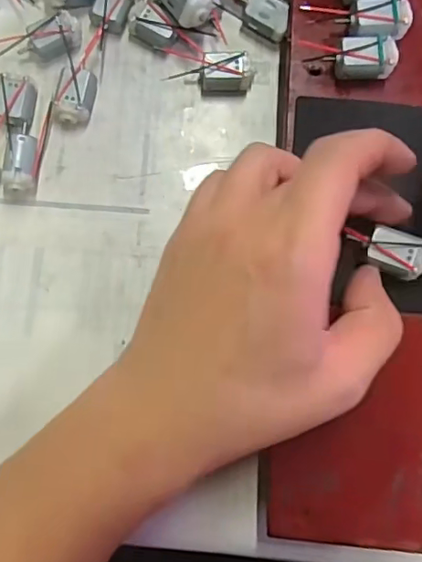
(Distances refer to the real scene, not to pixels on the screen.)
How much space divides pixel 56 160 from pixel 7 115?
0.109 ft

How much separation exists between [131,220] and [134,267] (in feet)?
0.083

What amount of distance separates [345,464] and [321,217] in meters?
0.123

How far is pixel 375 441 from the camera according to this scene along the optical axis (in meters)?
0.253

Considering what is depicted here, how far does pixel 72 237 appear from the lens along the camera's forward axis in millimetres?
274

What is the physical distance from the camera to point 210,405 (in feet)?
0.632

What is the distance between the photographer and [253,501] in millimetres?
270

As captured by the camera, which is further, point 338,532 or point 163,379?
point 338,532

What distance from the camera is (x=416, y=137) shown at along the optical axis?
0.864 ft

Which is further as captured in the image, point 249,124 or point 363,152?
point 249,124

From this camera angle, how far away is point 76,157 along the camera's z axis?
27.7 cm

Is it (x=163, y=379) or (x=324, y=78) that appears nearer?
(x=163, y=379)

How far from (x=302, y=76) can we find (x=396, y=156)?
81 millimetres

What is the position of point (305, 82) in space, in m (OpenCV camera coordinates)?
(0.047, -0.099, 0.262)

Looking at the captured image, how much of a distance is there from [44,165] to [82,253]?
5.1 cm

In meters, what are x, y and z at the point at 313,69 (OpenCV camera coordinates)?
(0.052, -0.106, 0.264)

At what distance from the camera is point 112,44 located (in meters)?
0.282

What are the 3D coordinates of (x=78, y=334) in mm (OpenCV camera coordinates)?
(-67, 26, 268)

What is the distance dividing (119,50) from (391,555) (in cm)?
29.0

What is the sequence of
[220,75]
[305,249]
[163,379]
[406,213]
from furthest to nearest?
[220,75], [406,213], [163,379], [305,249]

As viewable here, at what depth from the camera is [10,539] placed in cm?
20.6

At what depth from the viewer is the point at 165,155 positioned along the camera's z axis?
279 millimetres

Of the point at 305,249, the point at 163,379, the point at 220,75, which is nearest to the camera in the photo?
the point at 305,249
